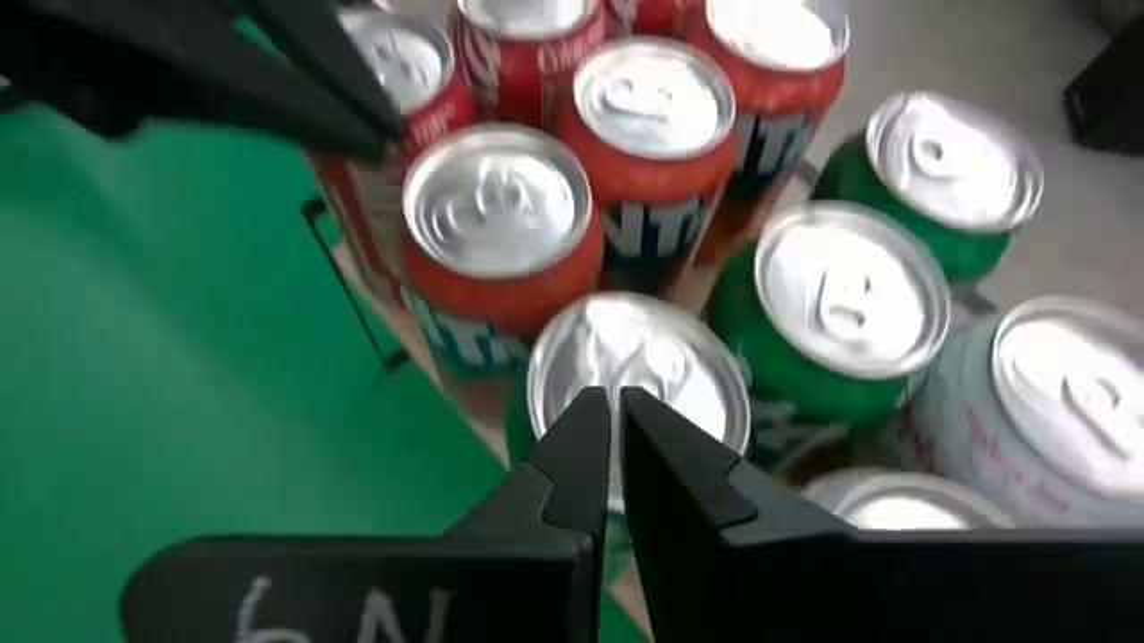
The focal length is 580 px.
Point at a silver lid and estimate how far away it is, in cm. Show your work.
Pixel: (497, 197)
Endpoints: (404, 200), (590, 200)
Size in the image = 590 - 404 = 186 px
Real size ≈ 5.3 cm
Depth = focal length * real size / size in the image = 580 * 5.3 / 186 = 16.5 cm
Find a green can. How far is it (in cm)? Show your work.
Pixel: (939, 167)
Endpoints: (862, 132), (1019, 227)
Size in the image = sqrt((1019 - 862)^2 + (227 - 132)^2) = 184 px
Real size ≈ 5.4 cm
Depth = focal length * real size / size in the image = 580 * 5.4 / 184 = 17.0 cm
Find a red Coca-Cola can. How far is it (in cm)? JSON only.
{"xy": [526, 41], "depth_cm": 20.1}
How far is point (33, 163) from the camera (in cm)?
50.4
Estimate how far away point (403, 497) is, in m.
0.38
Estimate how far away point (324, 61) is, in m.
0.10
